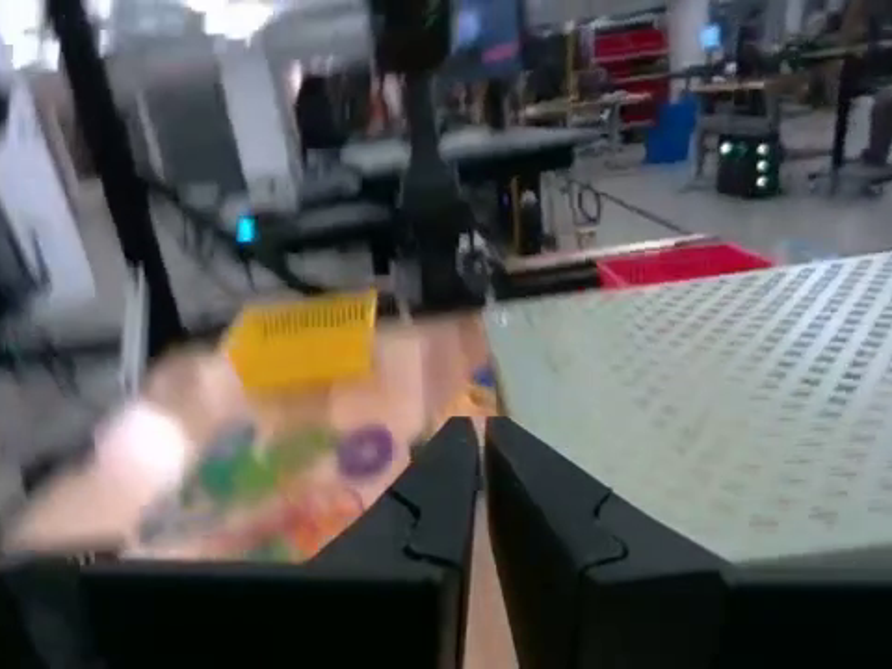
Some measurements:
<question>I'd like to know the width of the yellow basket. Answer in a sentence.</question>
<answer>The yellow basket is approximately 5.7 inches in width.</answer>
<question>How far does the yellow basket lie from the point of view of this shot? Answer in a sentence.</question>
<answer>In this image, the depth of the yellow basket is roughly 23.2 inches.</answer>
